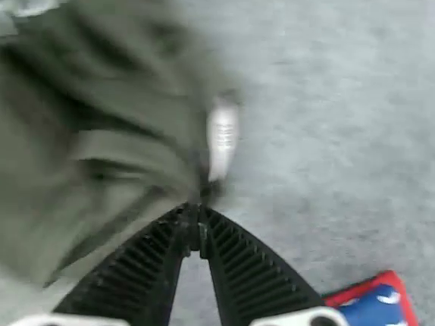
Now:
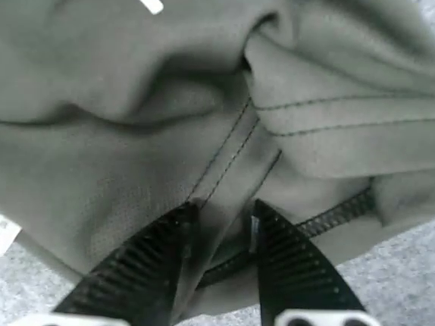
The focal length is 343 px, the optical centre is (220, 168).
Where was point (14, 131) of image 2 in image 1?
out of view
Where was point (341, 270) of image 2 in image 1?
hidden
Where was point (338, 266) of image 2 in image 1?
hidden
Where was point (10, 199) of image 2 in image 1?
out of view
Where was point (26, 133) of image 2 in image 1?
out of view
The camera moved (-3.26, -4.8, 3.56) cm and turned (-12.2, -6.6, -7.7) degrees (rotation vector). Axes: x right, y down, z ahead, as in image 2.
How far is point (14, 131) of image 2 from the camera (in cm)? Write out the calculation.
In image 1: out of view, so can't triangulate
Depth ≈ 13.3 cm
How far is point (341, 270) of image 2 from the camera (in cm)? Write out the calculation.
In image 1: hidden, so can't triangulate
Depth ≈ 16.9 cm
